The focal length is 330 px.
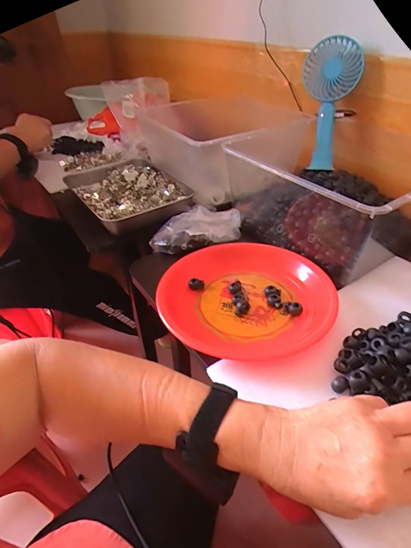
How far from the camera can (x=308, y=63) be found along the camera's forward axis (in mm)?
594

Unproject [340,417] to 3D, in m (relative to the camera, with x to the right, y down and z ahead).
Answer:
(0.104, 0.110, 0.251)

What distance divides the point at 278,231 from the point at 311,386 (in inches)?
10.09

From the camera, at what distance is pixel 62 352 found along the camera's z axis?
301 mm

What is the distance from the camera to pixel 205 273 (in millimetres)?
486

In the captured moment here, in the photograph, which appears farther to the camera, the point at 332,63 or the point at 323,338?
the point at 332,63

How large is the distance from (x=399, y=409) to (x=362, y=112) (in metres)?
0.61

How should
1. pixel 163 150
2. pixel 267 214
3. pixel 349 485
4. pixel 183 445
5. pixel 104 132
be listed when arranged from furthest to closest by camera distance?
pixel 104 132 → pixel 163 150 → pixel 267 214 → pixel 183 445 → pixel 349 485

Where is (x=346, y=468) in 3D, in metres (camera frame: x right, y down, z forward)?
(0.098, 0.135, 0.226)

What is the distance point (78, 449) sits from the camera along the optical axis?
0.97 meters

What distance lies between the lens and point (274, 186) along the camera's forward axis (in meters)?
0.65

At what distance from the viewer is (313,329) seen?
38.4 centimetres

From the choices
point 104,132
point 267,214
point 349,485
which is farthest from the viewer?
point 104,132

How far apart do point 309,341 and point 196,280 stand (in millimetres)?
179

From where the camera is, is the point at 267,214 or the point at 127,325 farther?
the point at 127,325

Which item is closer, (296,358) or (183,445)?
(183,445)

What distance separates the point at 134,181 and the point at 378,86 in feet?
1.69

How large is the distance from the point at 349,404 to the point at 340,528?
0.10 meters

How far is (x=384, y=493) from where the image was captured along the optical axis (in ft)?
0.70

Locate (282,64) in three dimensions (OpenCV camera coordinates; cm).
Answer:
(17.4, -47.3, 73.7)

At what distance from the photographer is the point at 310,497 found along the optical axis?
235 mm

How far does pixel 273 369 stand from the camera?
0.35 metres

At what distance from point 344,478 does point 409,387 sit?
0.14 m
